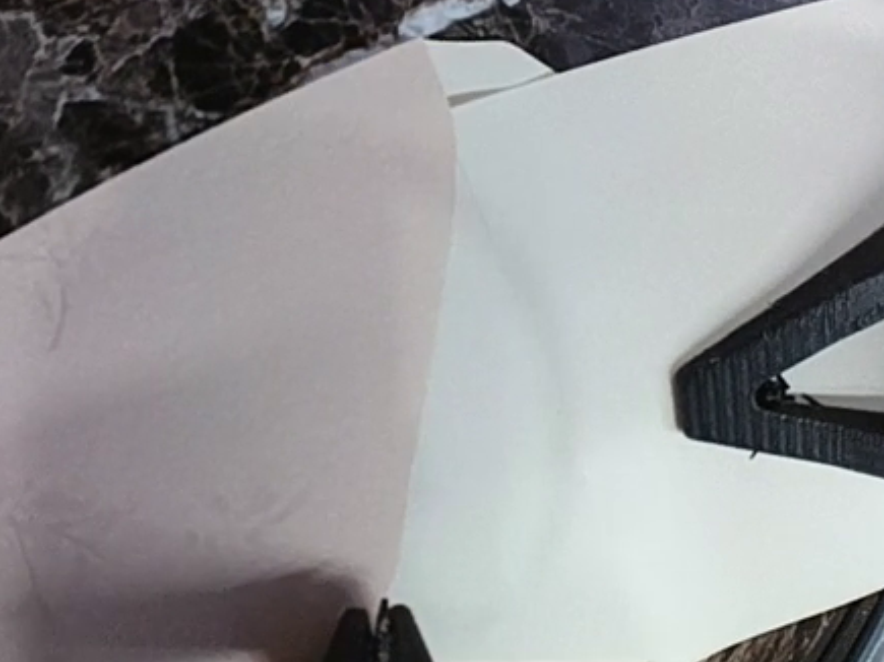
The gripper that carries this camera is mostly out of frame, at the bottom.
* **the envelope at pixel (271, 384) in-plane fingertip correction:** left by 1.4cm / up by 3.6cm
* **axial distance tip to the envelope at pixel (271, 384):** 1.4cm
